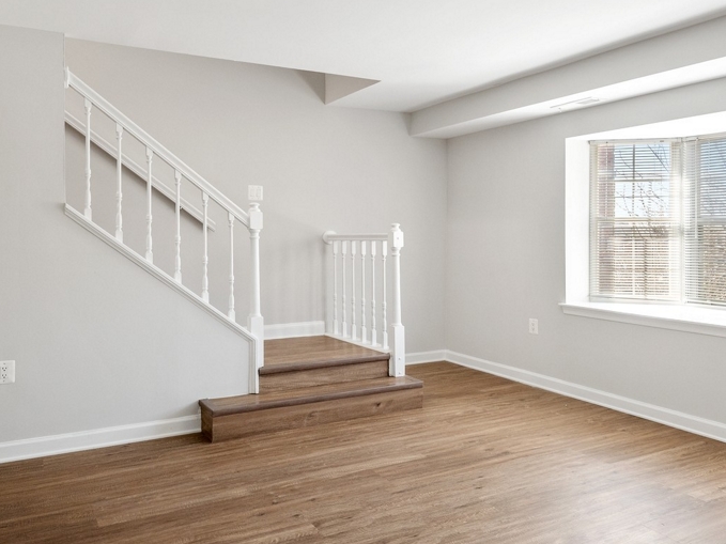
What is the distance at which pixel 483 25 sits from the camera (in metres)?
3.36

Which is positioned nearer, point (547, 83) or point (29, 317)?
point (29, 317)

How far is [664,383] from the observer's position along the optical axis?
419 cm

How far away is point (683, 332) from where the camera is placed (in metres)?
4.07

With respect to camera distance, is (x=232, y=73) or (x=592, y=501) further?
(x=232, y=73)

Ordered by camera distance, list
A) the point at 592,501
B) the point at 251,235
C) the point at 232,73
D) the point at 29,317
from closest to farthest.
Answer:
the point at 592,501 → the point at 29,317 → the point at 251,235 → the point at 232,73

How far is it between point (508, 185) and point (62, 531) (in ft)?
13.2

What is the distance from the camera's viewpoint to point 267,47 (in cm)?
383

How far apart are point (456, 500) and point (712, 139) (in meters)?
3.18

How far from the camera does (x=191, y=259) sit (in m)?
4.94

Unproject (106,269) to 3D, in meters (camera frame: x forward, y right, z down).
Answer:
(3.74, -1.48, -0.02)

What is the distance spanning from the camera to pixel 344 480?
10.7 feet

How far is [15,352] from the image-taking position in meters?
3.55

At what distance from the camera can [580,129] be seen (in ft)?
15.3

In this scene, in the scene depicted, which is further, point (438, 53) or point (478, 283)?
point (478, 283)

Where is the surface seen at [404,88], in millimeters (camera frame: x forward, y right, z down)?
(4841, 321, -1414)

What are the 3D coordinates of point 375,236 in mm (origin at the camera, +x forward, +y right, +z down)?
(4913, 100, -278)

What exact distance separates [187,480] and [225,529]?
614mm

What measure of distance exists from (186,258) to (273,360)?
1115 mm

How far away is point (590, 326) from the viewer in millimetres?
4700

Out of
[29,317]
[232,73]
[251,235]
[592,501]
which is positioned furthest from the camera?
[232,73]

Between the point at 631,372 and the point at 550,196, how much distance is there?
1.44 meters

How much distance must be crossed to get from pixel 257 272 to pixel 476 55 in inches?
77.7
